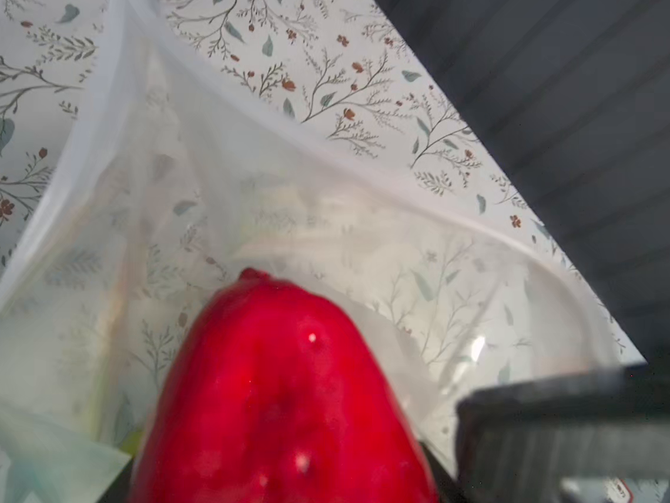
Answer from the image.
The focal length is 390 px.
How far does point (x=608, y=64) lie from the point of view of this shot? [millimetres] That's 478 millimetres.
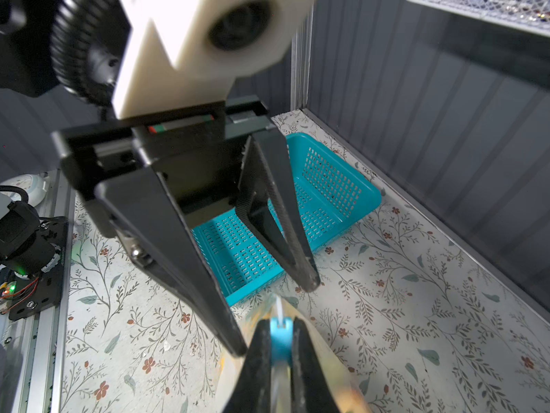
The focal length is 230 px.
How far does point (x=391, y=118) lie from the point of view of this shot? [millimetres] That's 556 millimetres.
